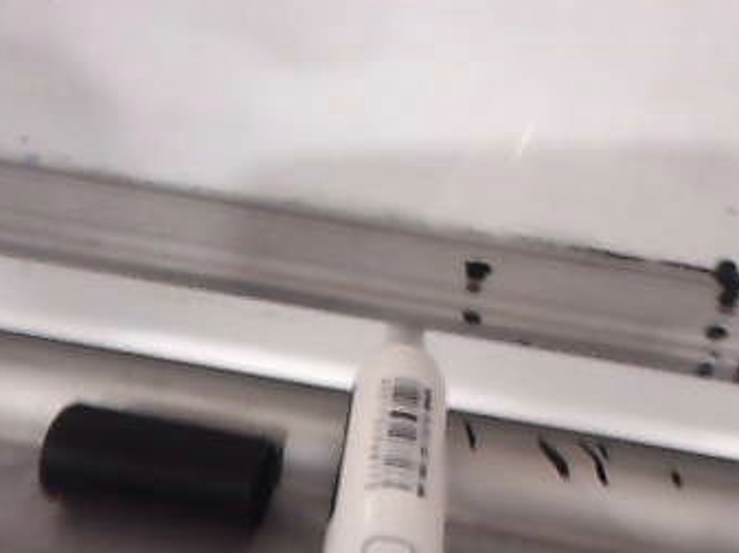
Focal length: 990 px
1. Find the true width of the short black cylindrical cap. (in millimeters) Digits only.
12
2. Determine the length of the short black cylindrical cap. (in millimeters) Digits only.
34
